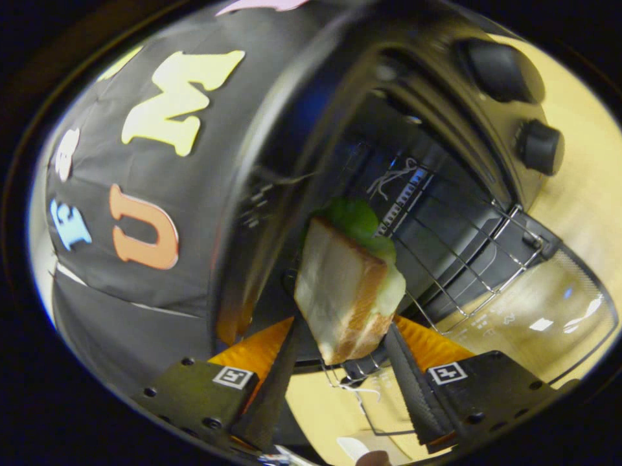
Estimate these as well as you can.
What depth does the camera see the spot at 481,334 at?
[A] 11.6 cm
[B] 20.8 cm
A
Can you estimate how far the spot at 428,349 is from the spot at 468,331?
[A] 10.5 cm
[B] 17.5 cm
A
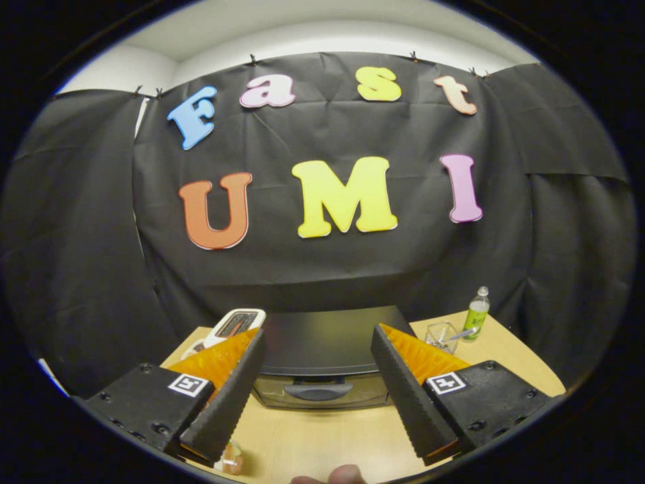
What depth does the camera see the green-labelled bottle near 476,314 at?
[A] 74.6 cm
[B] 28.5 cm
[C] 46.1 cm
C
Can you estimate how far the green-labelled bottle near 476,314 is from the spot at 212,176?
[A] 443.5 cm
[B] 214.4 cm
[C] 103.6 cm
[D] 917.6 cm
C
